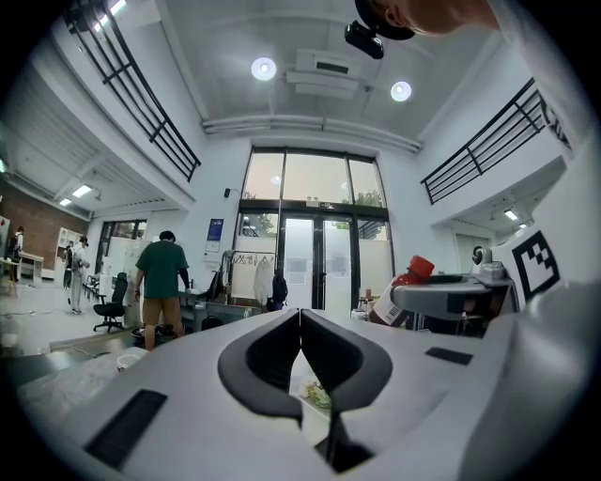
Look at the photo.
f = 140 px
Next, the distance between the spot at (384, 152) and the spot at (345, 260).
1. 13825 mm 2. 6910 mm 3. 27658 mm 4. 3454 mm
4
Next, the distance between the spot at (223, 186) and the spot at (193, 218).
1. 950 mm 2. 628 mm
1
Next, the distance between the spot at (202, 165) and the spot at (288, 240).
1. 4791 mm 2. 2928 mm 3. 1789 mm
2
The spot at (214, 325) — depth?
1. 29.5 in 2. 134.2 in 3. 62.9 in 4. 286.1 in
3
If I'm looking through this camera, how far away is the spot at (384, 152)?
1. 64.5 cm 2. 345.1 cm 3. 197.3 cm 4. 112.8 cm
2
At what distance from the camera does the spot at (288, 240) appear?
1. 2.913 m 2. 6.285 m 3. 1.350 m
1
